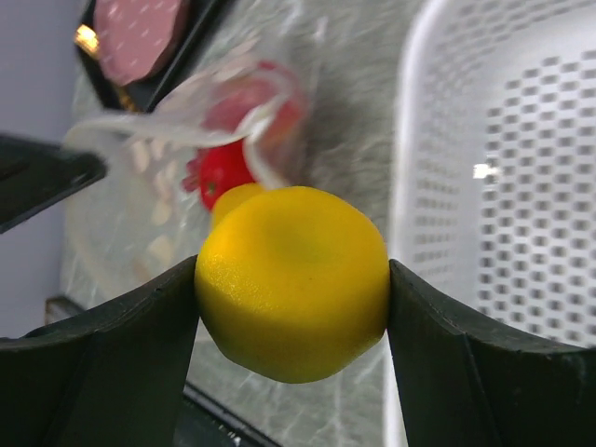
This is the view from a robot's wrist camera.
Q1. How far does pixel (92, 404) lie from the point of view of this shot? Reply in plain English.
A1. Approximately 72 millimetres.

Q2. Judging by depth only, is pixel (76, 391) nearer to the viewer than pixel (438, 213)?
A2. Yes.

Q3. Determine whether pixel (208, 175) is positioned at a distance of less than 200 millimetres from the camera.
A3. No.

